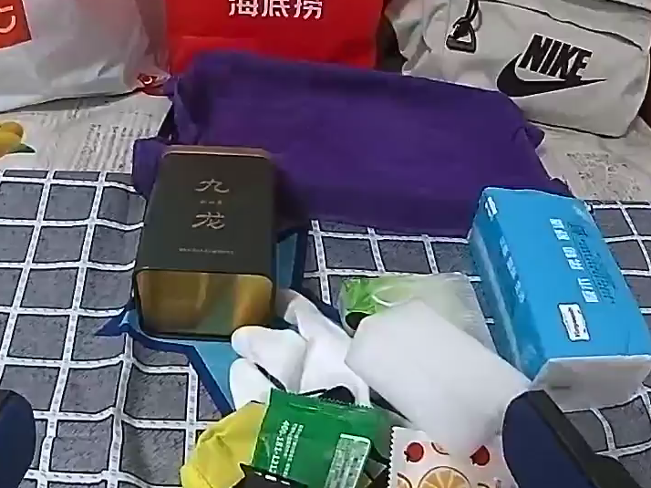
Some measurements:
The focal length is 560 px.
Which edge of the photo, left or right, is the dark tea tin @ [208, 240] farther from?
Right
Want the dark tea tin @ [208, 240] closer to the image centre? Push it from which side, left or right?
Left
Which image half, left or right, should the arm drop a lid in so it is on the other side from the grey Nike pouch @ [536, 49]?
Left
